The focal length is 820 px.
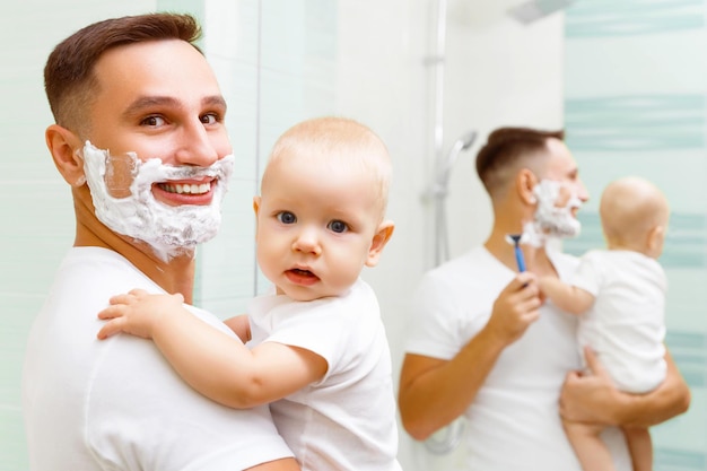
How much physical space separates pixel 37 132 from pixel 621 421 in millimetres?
1321

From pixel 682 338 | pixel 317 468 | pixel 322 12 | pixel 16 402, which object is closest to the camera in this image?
pixel 317 468

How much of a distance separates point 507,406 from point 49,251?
107 cm

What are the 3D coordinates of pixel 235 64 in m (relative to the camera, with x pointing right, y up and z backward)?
(-0.21, 0.30, -1.45)

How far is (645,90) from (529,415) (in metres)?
1.02

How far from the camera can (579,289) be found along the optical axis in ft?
5.91

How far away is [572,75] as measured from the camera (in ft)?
7.89

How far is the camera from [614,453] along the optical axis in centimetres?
184

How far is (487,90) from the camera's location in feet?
8.32

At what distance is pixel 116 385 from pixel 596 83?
1924mm

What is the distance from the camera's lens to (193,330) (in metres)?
0.79

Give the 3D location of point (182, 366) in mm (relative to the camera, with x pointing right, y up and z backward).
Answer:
(-164, -125, -782)

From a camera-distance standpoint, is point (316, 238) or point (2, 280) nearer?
point (316, 238)

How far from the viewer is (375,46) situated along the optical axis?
2104 mm

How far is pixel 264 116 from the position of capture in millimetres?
1523

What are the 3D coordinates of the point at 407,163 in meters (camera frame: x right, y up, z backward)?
(0.15, 0.20, -2.29)

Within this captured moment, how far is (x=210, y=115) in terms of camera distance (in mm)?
961

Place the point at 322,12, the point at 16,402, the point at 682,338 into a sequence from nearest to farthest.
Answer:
the point at 16,402 → the point at 322,12 → the point at 682,338

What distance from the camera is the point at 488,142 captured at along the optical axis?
80.4 inches

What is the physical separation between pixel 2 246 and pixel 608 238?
4.23ft

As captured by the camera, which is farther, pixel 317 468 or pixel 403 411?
pixel 403 411

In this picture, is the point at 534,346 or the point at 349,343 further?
the point at 534,346

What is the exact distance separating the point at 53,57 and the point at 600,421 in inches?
54.5
